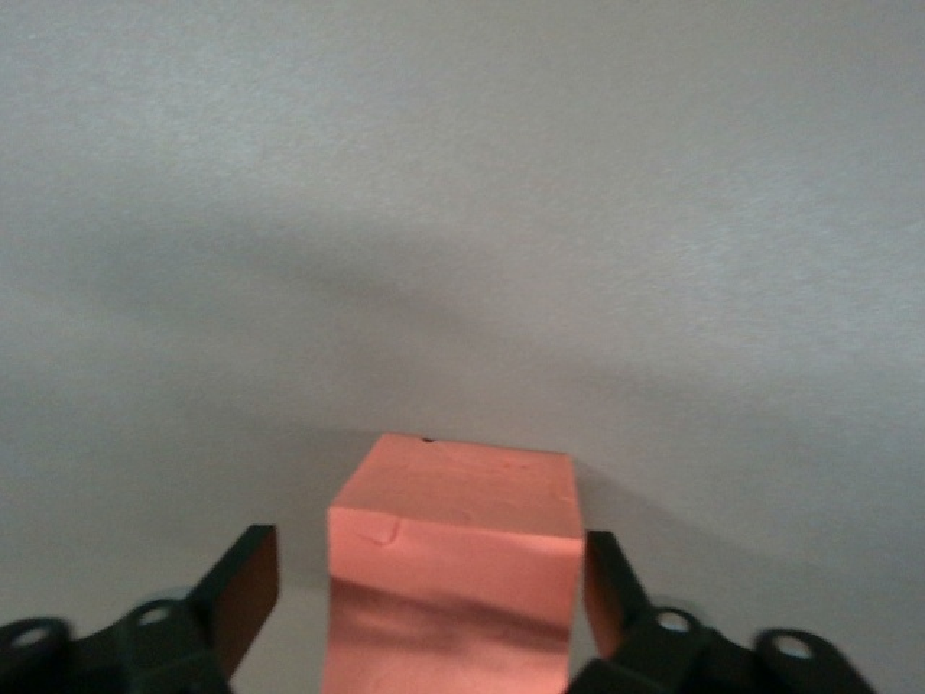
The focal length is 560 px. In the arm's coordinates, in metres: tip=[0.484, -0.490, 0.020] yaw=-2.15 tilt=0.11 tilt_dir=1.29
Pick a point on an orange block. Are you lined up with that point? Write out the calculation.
Orange block: at (450, 571)
Going straight down, the gripper lands at: (431, 565)
Offset right in the picture ≈ 0.010 m
Offset up in the picture ≈ 0.016 m
Picture right, in the arm's axes = (cos(yaw), sin(yaw)) = (cos(-2.15), sin(-2.15)) = (-0.547, -0.837)
Picture up, in the arm's axes = (-sin(yaw), cos(yaw)) = (0.837, -0.547)
Move = offset right · picture right + offset up · picture up = 0.010 · (-0.547, -0.837) + 0.016 · (0.837, -0.547) = (0.008, -0.017) m
Target = tip + move = (0.484, -0.490) + (0.008, -0.017) = (0.492, -0.507) m
Distance to move = √(0.008² + (-0.017)²) = 0.019 m
Lined up (within 0.02 m)? 0.019 < 0.02, so yes
